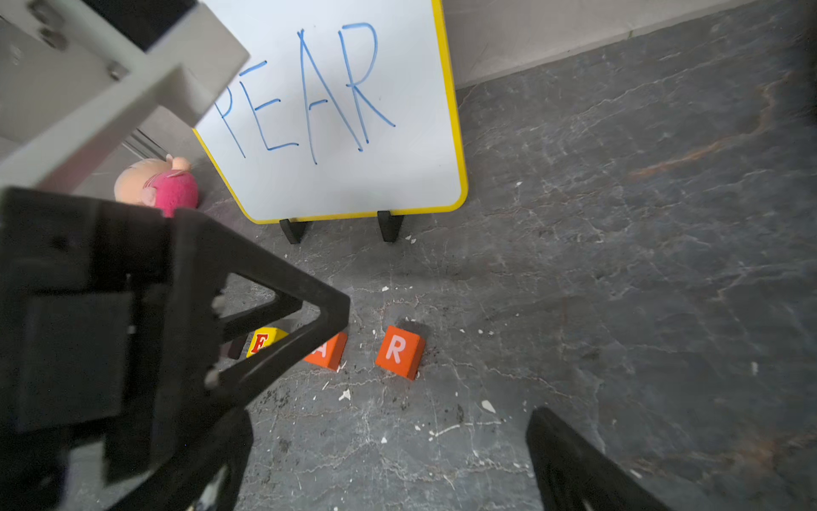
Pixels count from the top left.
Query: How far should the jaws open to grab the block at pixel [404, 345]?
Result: 31 mm
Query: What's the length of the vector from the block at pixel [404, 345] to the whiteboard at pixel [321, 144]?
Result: 184 mm
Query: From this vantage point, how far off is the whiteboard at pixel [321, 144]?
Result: 268 mm
